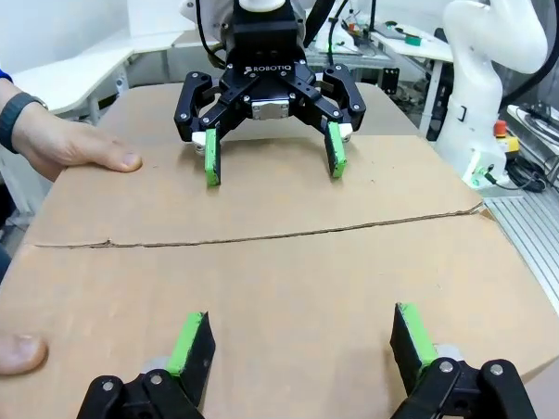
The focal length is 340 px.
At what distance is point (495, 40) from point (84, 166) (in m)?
0.635

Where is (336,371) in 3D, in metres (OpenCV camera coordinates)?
(0.025, 0.068, 0.130)

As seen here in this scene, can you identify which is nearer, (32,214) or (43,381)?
(43,381)

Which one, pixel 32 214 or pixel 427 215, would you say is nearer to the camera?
pixel 427 215

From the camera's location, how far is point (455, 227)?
0.686 feet

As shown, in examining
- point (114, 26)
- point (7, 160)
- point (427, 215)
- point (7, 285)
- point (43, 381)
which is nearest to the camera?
point (43, 381)

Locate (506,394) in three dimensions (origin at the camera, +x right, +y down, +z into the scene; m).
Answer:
(0.066, 0.053, 0.070)

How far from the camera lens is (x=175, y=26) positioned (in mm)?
1638

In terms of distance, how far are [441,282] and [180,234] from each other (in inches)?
6.05

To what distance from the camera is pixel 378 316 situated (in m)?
0.153

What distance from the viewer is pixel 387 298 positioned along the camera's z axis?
161mm

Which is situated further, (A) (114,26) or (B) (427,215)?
(A) (114,26)

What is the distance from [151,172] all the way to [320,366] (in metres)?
0.200

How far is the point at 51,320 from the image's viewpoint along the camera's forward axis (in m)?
0.138

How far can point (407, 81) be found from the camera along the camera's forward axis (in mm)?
3041

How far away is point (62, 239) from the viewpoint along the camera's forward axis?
7.22 inches

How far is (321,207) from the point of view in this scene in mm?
232

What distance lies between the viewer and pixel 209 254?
18.4 cm

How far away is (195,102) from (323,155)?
0.117m

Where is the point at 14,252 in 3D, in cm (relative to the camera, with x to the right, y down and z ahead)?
(-141.1, 22.4, 138.3)

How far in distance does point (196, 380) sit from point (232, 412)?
0.021 meters

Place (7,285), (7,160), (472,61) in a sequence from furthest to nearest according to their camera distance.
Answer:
(7,160) > (472,61) > (7,285)

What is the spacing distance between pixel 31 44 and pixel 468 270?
205.8 centimetres
